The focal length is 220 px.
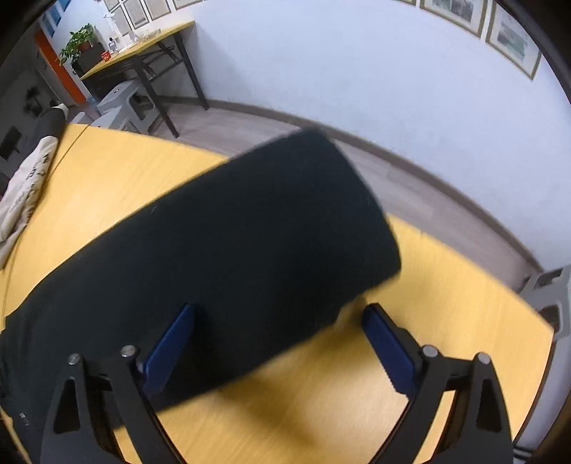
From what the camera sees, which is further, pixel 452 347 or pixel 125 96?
pixel 125 96

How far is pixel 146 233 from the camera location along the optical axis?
0.140 m

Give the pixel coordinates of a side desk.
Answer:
(143, 46)

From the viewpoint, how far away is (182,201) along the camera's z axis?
0.479 feet

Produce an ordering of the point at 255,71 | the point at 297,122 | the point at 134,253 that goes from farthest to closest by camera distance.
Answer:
the point at 297,122 → the point at 255,71 → the point at 134,253

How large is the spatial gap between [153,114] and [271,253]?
1.672 metres

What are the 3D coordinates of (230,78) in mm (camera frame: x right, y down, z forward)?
(-270, -931, 954)

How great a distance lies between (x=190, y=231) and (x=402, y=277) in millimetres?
141

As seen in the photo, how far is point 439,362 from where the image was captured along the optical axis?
2.20 inches

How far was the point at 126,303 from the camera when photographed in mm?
123

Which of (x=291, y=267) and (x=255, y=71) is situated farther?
(x=255, y=71)

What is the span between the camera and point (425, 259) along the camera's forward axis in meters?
0.123

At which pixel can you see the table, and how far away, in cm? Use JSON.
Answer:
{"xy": [446, 286], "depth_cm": 11.4}

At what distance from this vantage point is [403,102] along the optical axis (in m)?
0.642

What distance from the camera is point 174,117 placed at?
1.283 m

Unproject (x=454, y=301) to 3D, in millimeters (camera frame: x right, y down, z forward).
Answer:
(120, 39, 110)

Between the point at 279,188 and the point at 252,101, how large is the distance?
1231mm

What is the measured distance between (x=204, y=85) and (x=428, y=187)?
1.442m

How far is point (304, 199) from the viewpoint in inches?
5.44
